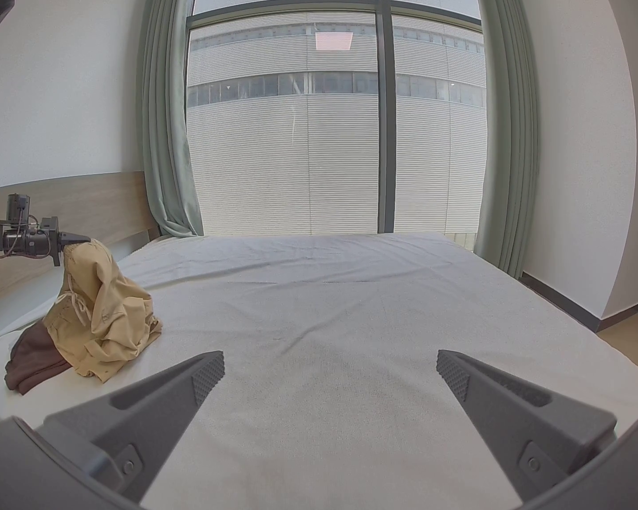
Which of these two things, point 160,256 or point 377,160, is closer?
point 160,256

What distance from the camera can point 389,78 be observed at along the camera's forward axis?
114.5 centimetres

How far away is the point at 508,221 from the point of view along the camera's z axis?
127.0 cm

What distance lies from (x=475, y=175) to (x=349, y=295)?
4.370 ft

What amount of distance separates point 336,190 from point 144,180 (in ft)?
4.337

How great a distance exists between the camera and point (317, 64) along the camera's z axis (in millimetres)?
1239

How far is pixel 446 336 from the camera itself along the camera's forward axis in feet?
1.655

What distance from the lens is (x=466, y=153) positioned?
128.7 centimetres

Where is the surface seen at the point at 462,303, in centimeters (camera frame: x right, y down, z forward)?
(43.5, 15.5, 62.5)

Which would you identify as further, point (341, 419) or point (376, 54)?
point (376, 54)

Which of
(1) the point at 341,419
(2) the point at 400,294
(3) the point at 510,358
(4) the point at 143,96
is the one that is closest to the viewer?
(1) the point at 341,419

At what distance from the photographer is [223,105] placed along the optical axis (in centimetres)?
131.9

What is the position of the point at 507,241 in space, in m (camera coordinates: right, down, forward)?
(1.315, -0.077, 1.312)

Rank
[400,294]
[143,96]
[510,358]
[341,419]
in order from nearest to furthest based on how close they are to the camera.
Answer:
[341,419] < [510,358] < [400,294] < [143,96]

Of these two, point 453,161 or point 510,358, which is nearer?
point 510,358

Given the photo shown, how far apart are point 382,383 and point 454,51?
1.934 meters

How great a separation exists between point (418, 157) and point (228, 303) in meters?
1.368

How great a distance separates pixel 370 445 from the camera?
29.0cm

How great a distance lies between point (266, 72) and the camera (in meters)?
1.253

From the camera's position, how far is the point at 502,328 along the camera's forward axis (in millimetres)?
486

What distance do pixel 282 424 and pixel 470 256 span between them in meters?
1.052

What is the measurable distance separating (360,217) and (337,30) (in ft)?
4.424

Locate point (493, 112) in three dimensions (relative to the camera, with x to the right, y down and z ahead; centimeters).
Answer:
(112.0, -90.1, 107.2)
